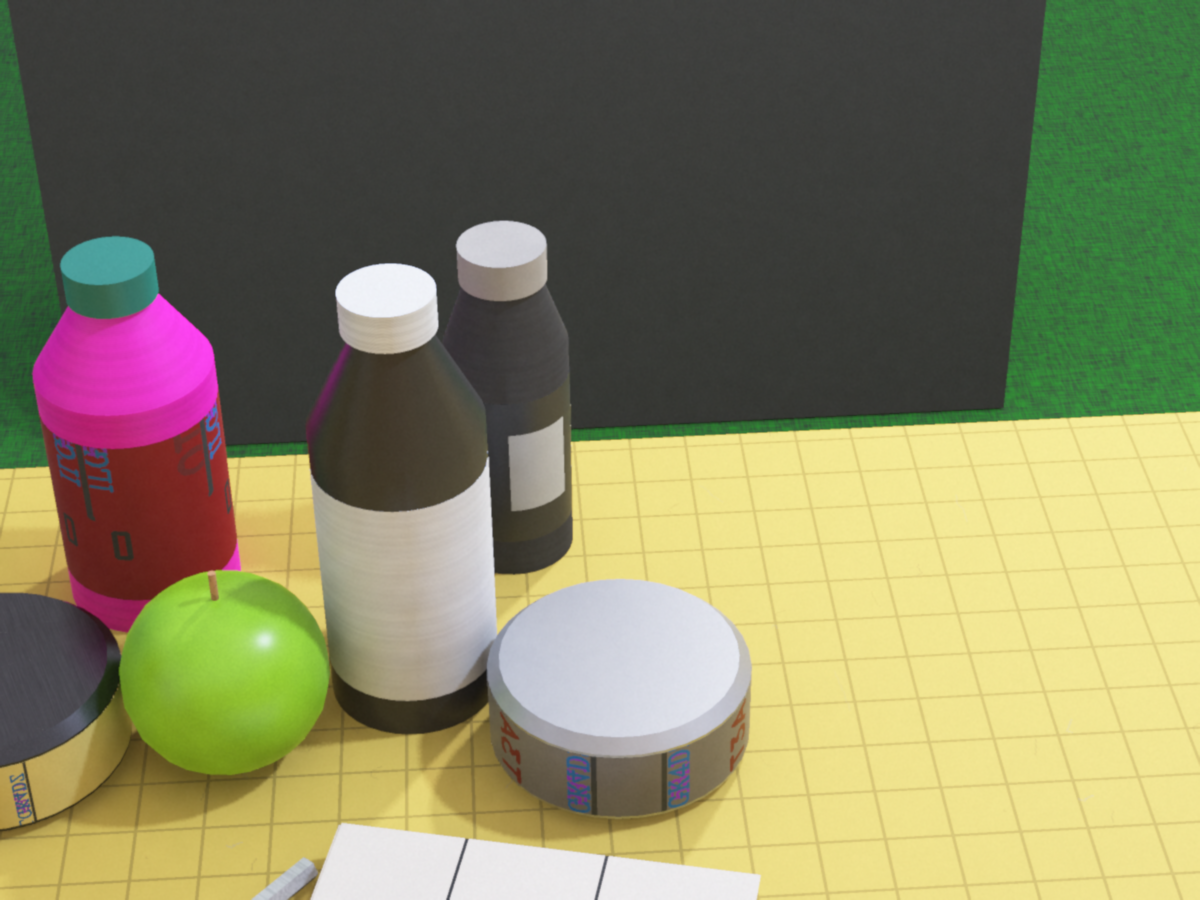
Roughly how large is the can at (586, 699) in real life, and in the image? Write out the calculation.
Real size ≈ 8.3 cm
Edge pixels: (488, 699), (750, 699)
Apparent size = 750 - 488 = 262 px
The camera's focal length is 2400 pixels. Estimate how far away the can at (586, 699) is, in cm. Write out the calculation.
Distance = focal length × real size / apparent size = 2400 × 8.3 / 262 = 76.0 cm
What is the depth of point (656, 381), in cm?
224.3
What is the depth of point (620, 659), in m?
0.766
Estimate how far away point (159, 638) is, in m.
0.745
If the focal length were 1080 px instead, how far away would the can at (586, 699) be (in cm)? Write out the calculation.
Distance = focal length × real size / apparent size = 1080 × 8.3 / 262 = 34.2 cm
